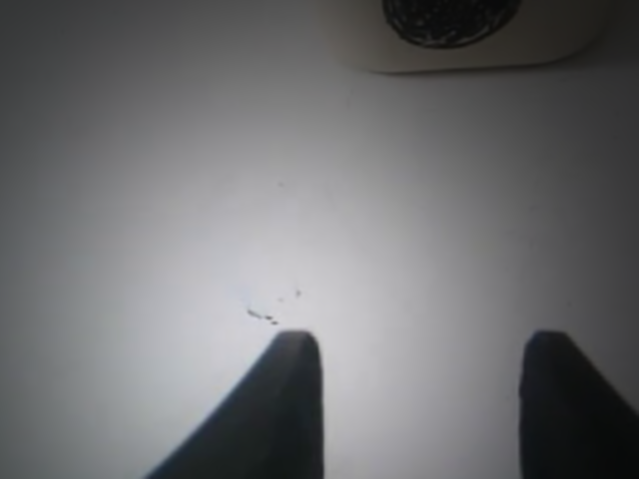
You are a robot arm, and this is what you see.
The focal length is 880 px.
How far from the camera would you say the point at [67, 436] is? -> About 283 mm.
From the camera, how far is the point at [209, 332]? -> Maybe 308 mm.
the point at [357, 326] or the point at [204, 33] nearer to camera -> The point at [357, 326].
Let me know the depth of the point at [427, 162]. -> It's about 366 mm away.
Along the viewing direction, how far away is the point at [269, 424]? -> It's roughly 106 mm from the lens.
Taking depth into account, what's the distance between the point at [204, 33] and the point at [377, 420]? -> approx 282 mm
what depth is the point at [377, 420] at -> The point at [377, 420] sits about 270 mm away.
